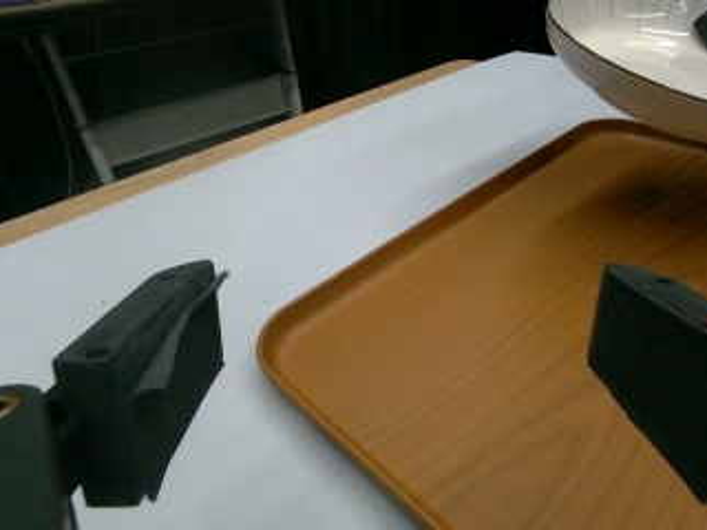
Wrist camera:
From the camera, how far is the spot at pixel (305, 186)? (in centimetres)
40 centimetres
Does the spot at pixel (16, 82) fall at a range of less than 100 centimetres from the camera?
No
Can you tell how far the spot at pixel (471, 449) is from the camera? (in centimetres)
19 centimetres
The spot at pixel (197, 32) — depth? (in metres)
1.56 metres
